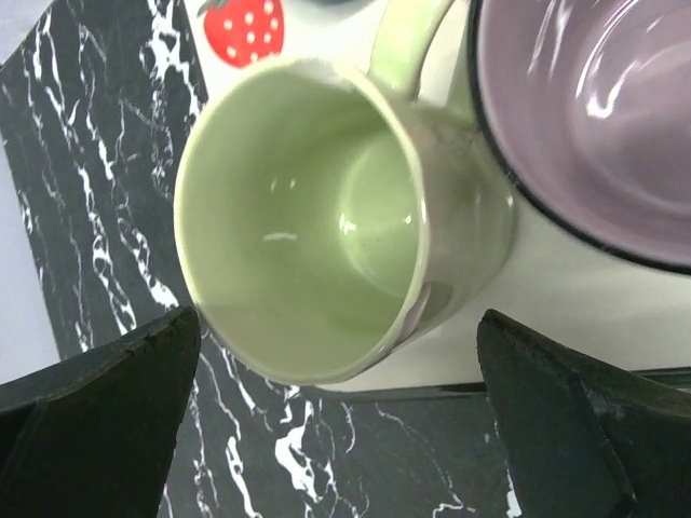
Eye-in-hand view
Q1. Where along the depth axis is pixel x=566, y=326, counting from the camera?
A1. ~16.8 cm

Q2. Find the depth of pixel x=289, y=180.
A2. ~16.2 cm

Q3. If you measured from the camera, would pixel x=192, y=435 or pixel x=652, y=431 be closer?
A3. Pixel x=652, y=431

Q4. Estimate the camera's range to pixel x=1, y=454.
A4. ~6.3 cm

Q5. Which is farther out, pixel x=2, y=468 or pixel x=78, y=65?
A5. Pixel x=78, y=65

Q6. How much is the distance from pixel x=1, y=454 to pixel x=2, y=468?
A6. ~0.2 cm

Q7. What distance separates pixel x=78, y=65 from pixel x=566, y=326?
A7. ~35.9 cm

